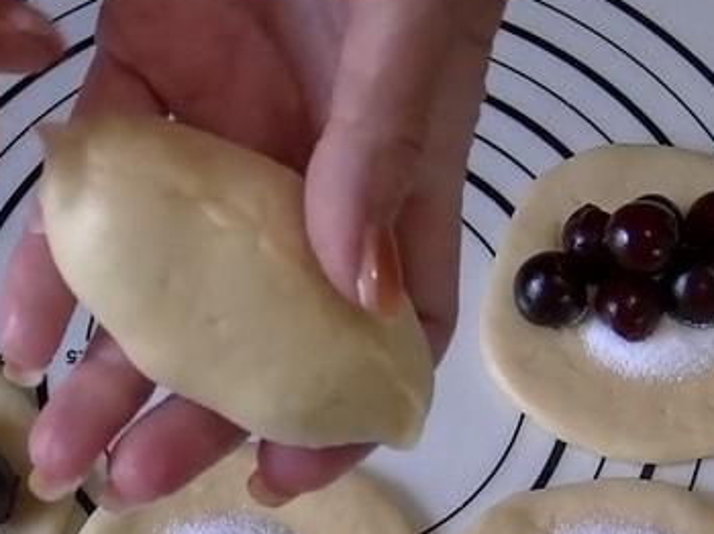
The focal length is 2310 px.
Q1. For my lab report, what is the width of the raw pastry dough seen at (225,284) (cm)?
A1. The raw pastry dough seen at (225,284): about 6.0 cm.

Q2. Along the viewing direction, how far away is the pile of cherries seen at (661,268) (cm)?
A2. Approximately 70.6 cm.

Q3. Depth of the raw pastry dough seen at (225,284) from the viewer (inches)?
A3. I'd say 21.7 in.

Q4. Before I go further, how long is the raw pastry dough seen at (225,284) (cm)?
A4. I'd guess 11.5 cm.

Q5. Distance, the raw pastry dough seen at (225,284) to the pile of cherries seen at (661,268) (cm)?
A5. approx 20.2 cm

